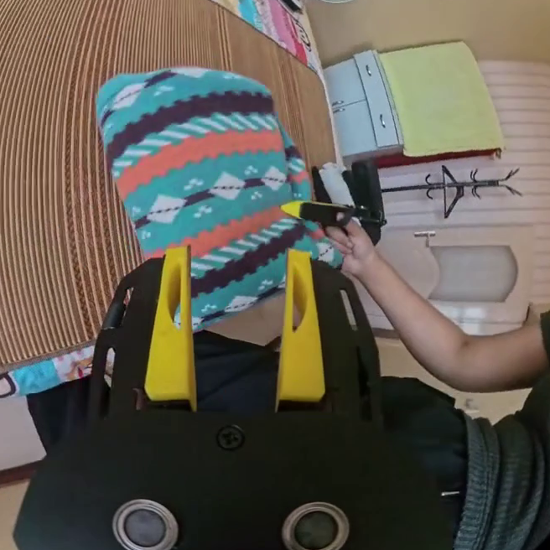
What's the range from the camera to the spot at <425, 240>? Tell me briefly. Looks like 6.8 feet.
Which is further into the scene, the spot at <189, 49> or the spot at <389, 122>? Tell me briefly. The spot at <389, 122> sits farther back.
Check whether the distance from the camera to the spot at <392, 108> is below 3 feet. no
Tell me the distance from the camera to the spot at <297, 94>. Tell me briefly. Roughly 2.4 feet from the viewpoint.
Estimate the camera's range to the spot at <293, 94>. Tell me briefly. Roughly 2.3 feet.
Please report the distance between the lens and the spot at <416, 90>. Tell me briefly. About 4.8 feet.
